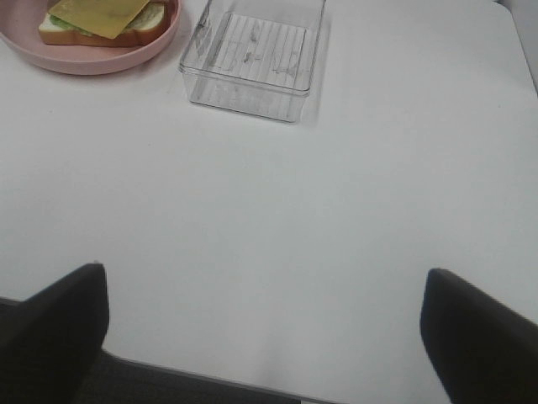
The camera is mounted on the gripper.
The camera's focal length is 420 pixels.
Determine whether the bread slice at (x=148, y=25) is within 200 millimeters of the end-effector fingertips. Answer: Nope.
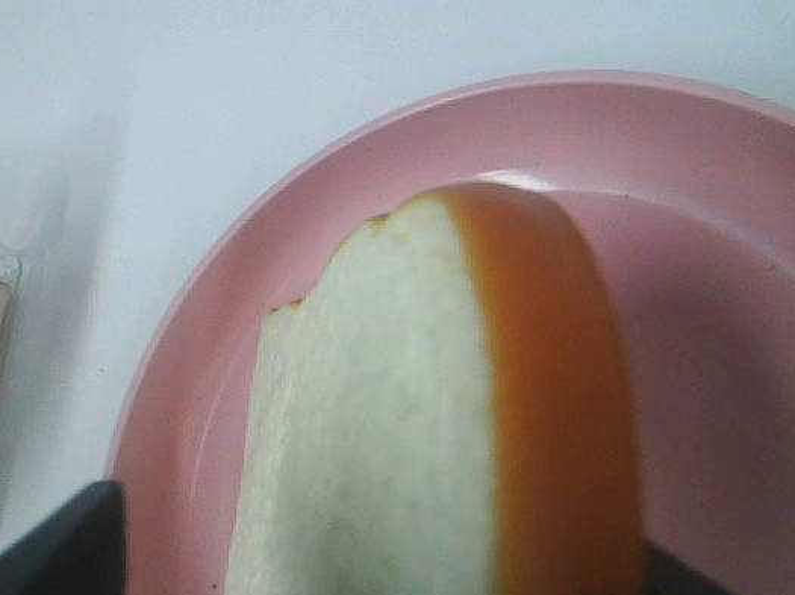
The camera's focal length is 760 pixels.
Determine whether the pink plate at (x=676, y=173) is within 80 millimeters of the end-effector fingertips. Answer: Nope.
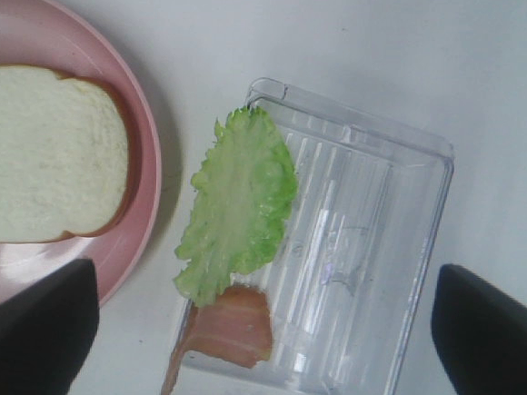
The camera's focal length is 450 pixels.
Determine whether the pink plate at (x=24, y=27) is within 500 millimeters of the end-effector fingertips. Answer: Yep.
